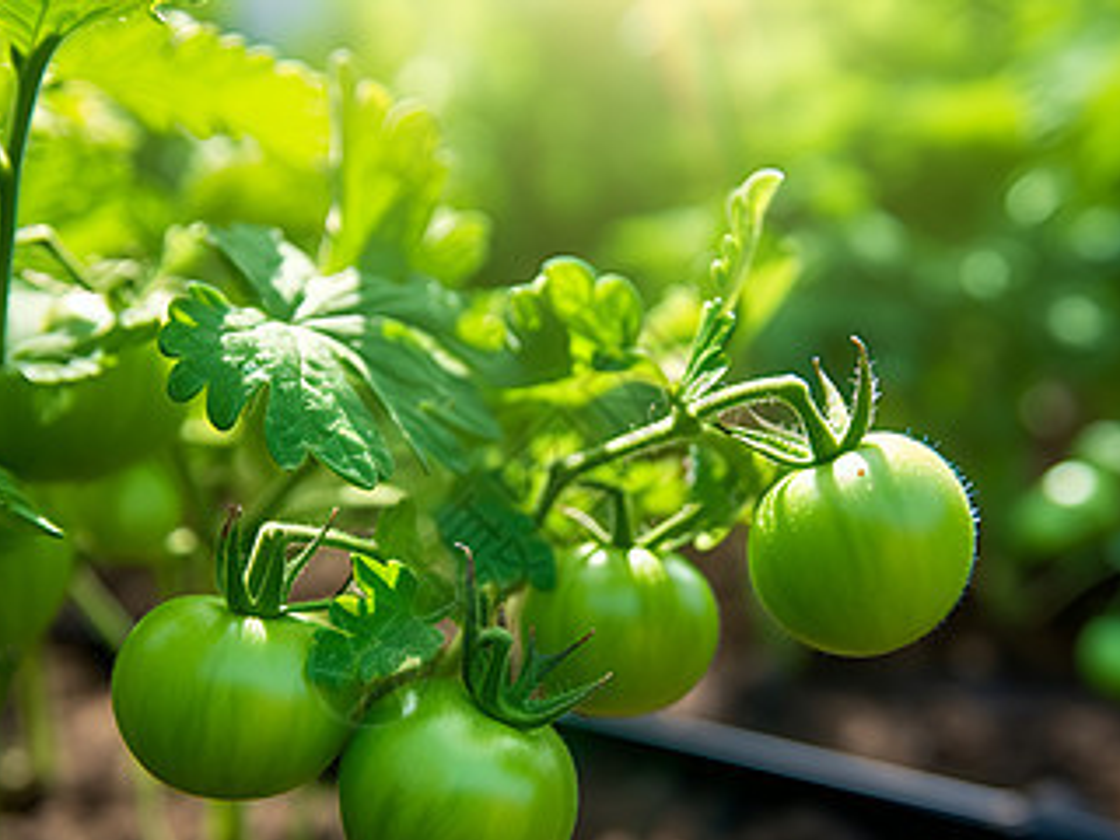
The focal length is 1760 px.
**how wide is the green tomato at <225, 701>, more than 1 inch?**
Yes.

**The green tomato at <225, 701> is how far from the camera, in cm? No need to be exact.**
38 centimeters.

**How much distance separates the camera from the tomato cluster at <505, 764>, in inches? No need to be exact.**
15 inches.

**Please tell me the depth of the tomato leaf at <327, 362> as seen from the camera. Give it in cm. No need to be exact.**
39 centimeters.

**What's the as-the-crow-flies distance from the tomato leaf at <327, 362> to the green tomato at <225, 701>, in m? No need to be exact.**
0.08 meters.

